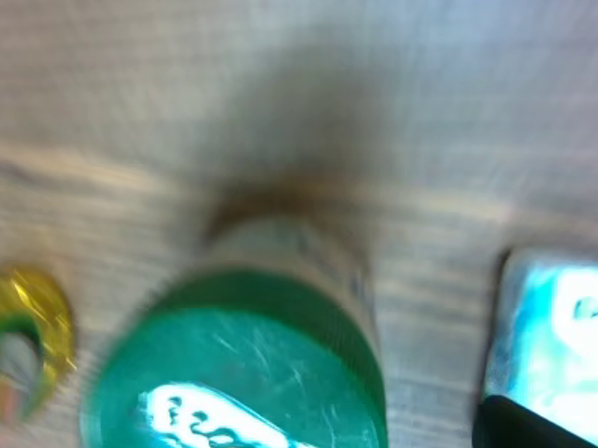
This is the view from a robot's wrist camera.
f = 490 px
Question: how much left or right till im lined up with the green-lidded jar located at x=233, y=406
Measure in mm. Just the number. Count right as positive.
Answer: -1

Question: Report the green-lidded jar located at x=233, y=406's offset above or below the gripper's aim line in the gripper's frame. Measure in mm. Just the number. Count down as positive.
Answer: -7

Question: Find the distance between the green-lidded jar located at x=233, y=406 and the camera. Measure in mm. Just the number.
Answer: 88

